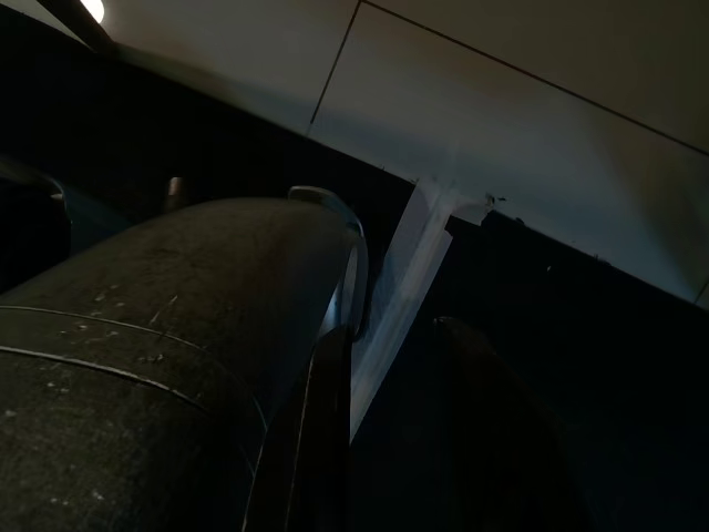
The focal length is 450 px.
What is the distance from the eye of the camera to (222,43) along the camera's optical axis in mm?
623

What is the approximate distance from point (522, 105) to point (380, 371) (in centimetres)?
41.7

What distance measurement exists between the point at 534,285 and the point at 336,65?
0.405 meters

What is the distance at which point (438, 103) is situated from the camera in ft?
1.986

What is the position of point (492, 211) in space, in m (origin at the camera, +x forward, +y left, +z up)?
(0.616, -0.189, 0.068)

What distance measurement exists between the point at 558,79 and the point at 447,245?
0.849 feet

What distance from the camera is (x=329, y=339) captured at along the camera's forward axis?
0.318 ft

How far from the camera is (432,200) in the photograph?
0.622 m

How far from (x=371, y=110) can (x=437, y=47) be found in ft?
0.385

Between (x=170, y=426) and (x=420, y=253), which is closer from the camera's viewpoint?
(x=170, y=426)

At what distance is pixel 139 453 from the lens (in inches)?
3.12

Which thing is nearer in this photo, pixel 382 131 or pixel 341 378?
pixel 341 378

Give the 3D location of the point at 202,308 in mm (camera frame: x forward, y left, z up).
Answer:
(106, 36, -11)

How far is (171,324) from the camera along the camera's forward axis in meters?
0.098

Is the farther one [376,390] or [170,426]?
[376,390]

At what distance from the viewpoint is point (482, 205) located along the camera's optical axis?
61.7cm

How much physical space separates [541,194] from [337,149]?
0.283m

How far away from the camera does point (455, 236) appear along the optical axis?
0.626 m

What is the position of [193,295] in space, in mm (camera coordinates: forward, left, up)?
(108, 38, -8)

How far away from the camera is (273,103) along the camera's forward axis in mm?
631

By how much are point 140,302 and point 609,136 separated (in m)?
0.644
